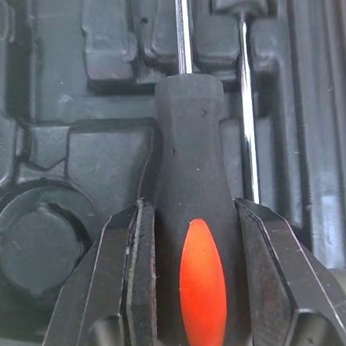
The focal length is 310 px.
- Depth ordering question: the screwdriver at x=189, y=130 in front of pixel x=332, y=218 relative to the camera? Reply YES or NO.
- YES.
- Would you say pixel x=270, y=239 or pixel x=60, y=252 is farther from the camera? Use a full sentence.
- Of the two, pixel x=270, y=239 and pixel x=60, y=252, the farther is pixel x=60, y=252.
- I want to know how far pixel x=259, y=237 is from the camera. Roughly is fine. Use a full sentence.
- The camera is separated from pixel x=259, y=237 by 75 mm.
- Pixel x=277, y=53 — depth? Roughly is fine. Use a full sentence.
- Judging by eye, pixel x=277, y=53 is 125 mm from the camera.
